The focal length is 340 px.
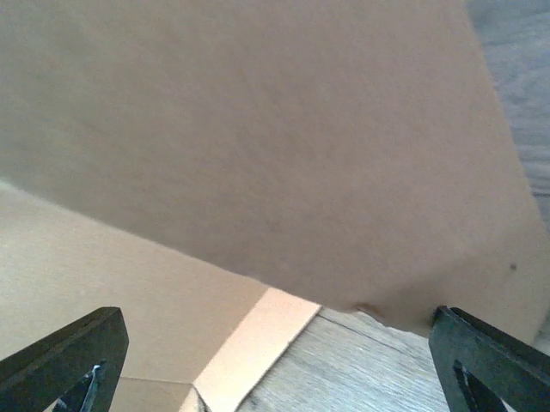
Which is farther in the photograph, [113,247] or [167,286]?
[167,286]

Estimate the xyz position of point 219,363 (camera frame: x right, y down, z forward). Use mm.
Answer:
(-54, 158, 335)

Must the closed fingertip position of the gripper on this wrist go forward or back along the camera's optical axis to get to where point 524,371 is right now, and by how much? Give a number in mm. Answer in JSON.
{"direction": "back", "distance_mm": 31}

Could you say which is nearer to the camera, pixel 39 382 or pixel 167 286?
pixel 39 382

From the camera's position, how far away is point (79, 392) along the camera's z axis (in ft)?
0.266

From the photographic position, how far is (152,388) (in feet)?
1.063

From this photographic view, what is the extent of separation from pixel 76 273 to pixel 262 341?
0.169 m

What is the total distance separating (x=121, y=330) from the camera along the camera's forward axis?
97 mm

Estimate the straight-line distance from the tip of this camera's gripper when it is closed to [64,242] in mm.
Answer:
184

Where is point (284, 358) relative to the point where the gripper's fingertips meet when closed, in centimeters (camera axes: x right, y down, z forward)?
(0.8, 9.8, 19.5)

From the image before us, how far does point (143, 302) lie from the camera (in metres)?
0.269

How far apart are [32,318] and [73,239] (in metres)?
0.067

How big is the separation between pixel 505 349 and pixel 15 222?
0.790 feet

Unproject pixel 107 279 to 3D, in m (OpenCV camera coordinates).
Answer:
(-0.121, 0.054, 0.244)

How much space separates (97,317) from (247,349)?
0.256 m

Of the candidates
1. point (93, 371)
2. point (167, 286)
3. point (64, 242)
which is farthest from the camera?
point (167, 286)

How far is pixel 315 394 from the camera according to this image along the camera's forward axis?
258mm

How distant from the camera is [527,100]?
240 millimetres

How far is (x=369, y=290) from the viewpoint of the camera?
97 mm

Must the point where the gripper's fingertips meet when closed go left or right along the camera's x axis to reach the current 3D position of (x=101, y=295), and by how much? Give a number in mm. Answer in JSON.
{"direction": "left", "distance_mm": 129}

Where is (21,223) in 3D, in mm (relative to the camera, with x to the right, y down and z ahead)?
(-152, 11, 199)

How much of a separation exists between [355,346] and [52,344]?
0.226 metres

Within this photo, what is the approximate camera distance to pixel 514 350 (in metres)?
0.069

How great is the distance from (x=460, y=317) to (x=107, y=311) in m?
0.095

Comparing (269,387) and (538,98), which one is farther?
(269,387)

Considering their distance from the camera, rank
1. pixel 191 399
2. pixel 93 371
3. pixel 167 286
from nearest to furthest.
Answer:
pixel 93 371, pixel 167 286, pixel 191 399

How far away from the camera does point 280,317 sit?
307mm
